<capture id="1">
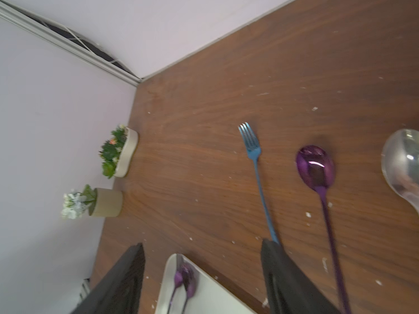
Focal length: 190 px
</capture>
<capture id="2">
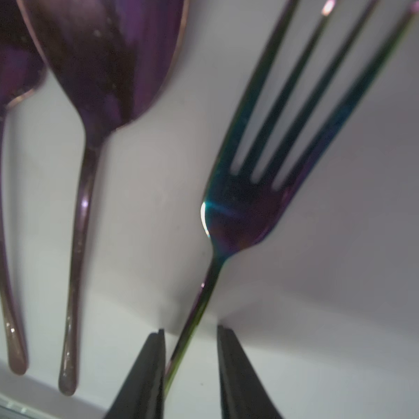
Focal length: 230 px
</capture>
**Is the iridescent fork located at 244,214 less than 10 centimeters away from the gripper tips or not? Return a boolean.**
true

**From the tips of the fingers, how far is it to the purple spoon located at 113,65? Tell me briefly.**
Looks like 9.3 centimeters.

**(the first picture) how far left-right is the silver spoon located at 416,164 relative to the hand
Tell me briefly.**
Best guess: 19.3 centimeters right.

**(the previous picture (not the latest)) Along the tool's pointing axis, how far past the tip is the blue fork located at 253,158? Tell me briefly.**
Something like 19.9 centimeters.

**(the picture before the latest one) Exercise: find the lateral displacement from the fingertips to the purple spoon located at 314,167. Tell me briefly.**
My estimate is 14.1 centimeters right.

